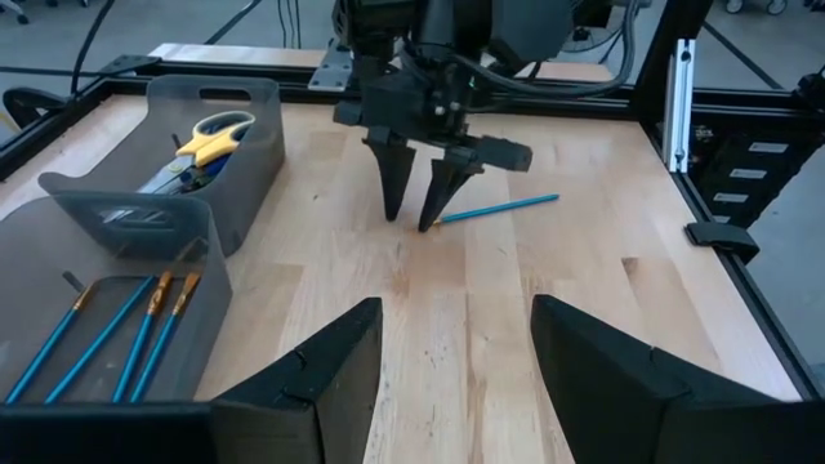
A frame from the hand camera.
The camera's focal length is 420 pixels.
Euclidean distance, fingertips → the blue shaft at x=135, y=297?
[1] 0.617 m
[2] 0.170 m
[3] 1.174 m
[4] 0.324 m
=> [4]
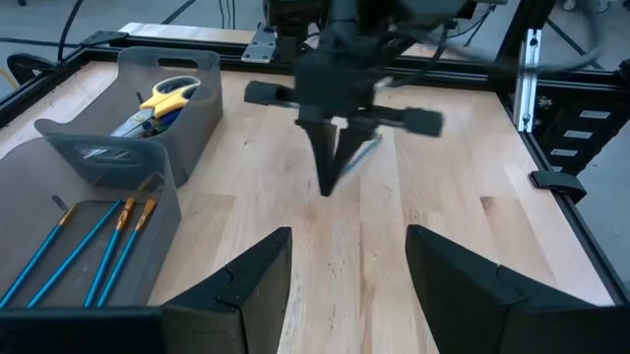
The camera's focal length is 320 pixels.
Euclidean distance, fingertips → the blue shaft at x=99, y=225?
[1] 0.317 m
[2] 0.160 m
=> [1]
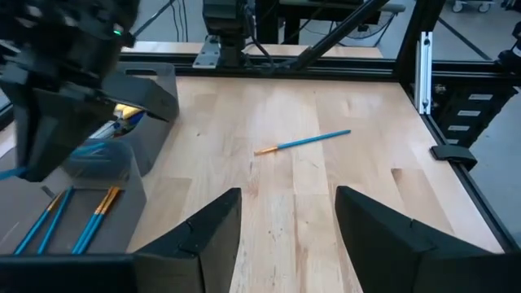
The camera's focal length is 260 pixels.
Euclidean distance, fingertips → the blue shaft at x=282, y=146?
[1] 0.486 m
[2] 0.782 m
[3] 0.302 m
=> [3]
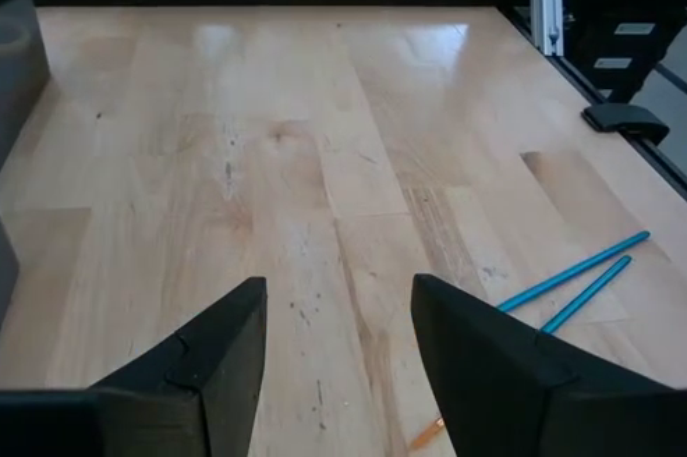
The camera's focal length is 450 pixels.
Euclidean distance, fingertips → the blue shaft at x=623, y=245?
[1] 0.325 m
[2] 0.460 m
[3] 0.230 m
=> [3]
